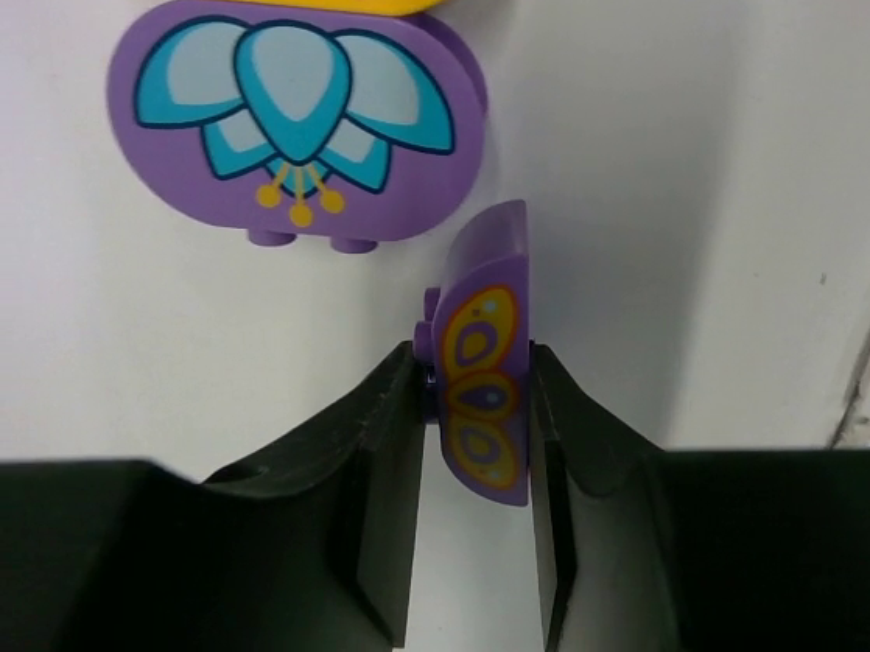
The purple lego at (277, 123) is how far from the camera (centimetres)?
10.2 centimetres
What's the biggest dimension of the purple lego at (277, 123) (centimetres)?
6.2 centimetres
